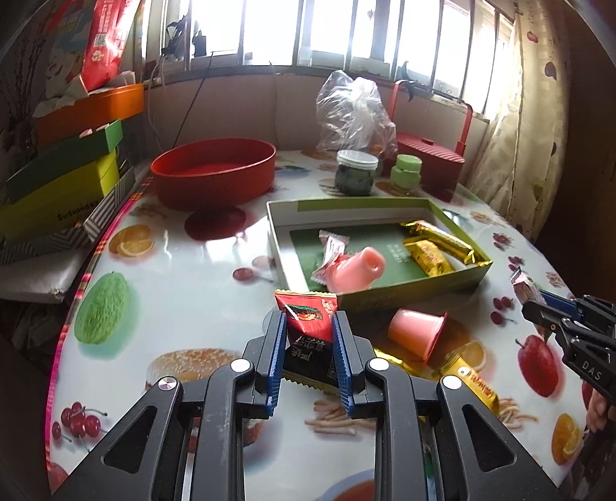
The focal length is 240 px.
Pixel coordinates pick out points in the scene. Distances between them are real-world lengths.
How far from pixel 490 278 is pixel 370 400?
0.307 metres

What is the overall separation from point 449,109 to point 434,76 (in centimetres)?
12.5

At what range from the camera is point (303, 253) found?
268 millimetres

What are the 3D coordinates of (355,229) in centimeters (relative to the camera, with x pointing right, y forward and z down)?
(6.1, 31.1, -2.8)

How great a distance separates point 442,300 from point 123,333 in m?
0.318

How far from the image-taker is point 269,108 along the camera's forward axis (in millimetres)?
546

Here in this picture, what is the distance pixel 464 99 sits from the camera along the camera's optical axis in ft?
1.942

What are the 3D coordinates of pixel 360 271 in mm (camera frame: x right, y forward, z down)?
(43, 194, 17)

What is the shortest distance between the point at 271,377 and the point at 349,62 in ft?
2.345

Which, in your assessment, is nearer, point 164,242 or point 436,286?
point 436,286

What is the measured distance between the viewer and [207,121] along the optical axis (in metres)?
0.530

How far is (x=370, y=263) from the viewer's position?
7.54 inches

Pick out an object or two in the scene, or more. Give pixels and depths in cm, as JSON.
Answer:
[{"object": "red-and-black packet", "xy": [308, 319], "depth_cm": 11.7}]

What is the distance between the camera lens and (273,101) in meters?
0.535

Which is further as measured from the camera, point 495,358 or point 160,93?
point 160,93

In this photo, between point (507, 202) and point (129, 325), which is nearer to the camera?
point (129, 325)

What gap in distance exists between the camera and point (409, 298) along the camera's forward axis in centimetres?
21.3

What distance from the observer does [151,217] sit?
302 mm
